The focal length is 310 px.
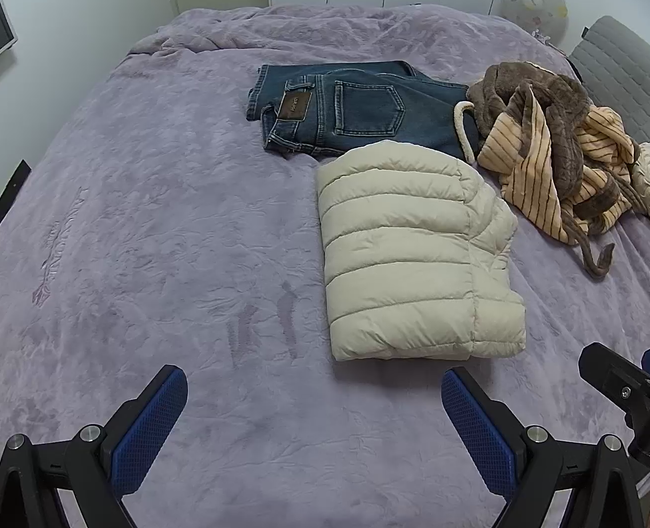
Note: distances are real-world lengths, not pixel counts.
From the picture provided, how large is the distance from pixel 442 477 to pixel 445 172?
0.37 m

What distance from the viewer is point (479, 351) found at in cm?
28.9

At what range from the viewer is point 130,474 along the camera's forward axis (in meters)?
0.06

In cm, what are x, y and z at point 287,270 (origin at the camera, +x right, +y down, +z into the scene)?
(-5.0, 0.9, 41.0)

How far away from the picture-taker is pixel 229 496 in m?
0.26

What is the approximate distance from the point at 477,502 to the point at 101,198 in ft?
2.44

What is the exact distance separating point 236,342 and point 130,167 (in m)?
0.41

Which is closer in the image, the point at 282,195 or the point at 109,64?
the point at 282,195

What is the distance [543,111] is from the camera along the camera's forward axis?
42.5 cm

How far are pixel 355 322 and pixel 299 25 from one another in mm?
939

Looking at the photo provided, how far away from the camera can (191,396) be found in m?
0.32

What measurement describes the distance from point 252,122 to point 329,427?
1.805ft

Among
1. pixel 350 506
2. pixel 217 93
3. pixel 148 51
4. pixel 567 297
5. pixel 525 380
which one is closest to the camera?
pixel 350 506

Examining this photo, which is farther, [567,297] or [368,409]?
[567,297]

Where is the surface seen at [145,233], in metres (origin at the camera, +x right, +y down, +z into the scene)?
(-0.277, -0.050, 0.419)

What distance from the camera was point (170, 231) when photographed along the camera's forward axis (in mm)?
425

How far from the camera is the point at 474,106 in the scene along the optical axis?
0.52 metres

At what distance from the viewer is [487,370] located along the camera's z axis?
33.3cm

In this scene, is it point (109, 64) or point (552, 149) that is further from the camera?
point (109, 64)

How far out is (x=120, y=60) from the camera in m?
0.77

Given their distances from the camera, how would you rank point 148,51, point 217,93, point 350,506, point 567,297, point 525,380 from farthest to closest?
point 148,51 → point 217,93 → point 567,297 → point 525,380 → point 350,506

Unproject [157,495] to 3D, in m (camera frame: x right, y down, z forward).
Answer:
(-0.199, 0.277, 0.251)

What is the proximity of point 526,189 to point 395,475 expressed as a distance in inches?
19.91
